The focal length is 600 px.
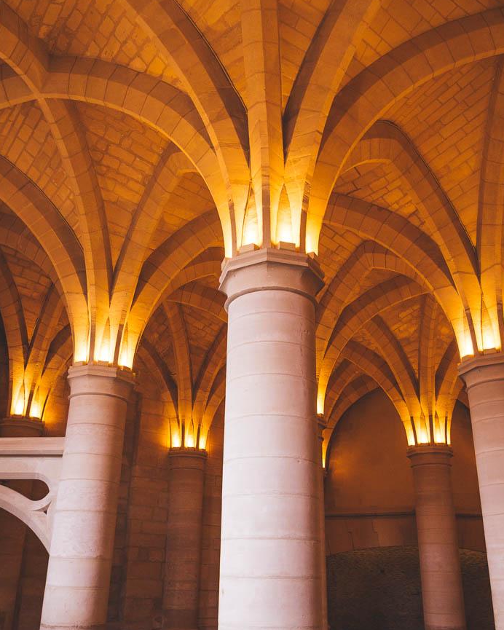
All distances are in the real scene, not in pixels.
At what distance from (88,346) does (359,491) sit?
1239 centimetres

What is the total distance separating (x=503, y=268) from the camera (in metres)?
9.17

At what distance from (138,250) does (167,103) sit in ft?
8.91

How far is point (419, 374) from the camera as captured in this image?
51.3 ft

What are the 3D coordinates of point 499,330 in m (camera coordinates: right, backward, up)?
(3.69, -8.85, -0.24)

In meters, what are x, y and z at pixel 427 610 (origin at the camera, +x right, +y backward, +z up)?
(4.02, -12.95, -6.77)

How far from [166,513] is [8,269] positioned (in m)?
7.28

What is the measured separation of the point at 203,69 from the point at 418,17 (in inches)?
107

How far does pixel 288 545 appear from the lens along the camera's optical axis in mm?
4783

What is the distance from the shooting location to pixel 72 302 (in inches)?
399

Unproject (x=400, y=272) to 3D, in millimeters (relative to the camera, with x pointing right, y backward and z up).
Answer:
(3027, -12255, 850)

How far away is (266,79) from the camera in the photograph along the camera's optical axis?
21.8ft

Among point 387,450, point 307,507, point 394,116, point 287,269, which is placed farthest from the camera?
point 387,450

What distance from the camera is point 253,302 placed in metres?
5.82

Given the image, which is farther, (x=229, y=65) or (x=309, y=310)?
(x=229, y=65)

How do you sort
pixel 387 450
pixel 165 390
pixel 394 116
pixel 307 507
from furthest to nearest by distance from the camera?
pixel 387 450 > pixel 165 390 > pixel 394 116 > pixel 307 507

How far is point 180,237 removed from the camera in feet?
36.0

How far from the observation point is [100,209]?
9.98 metres

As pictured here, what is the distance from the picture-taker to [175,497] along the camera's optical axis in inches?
597

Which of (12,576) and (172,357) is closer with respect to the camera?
(12,576)

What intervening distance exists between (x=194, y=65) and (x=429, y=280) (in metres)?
5.23

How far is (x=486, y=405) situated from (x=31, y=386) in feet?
33.1

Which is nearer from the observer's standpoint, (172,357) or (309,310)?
(309,310)
